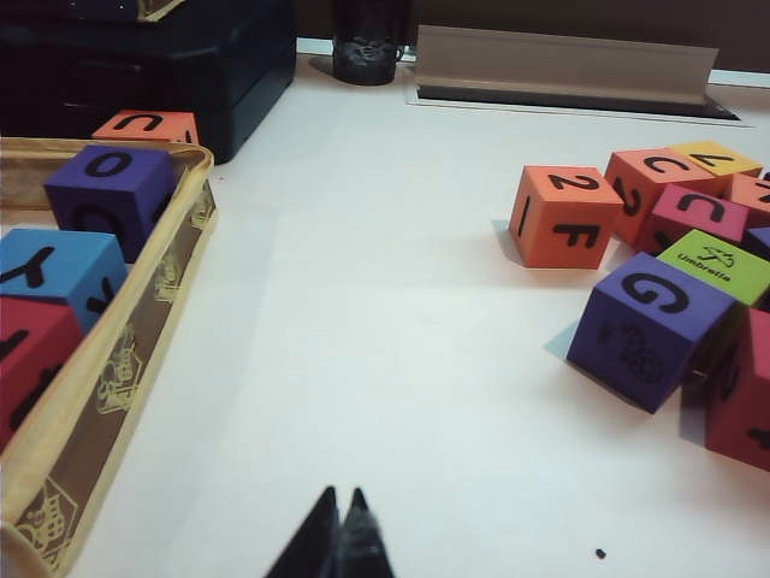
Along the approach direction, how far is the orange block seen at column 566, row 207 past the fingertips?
256 mm.
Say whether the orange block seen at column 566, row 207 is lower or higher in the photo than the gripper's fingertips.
Higher.
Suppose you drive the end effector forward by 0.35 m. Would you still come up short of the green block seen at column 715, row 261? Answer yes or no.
No.
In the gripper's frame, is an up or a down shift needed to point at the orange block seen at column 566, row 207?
Down.
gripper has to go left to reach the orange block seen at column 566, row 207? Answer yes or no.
No.
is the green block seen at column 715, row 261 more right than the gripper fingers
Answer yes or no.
Yes.
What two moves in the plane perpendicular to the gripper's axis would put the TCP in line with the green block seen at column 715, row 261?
178 mm to the right, 49 mm down.
